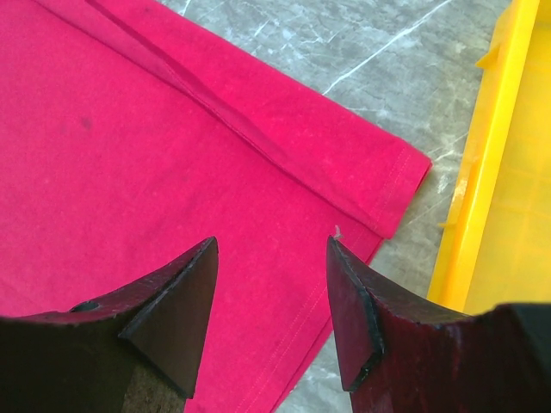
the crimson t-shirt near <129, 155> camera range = 27.4 cm
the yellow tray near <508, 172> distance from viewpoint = 25.7 cm
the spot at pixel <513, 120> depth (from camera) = 25.8 cm
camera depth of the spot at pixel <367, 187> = 25.7 cm
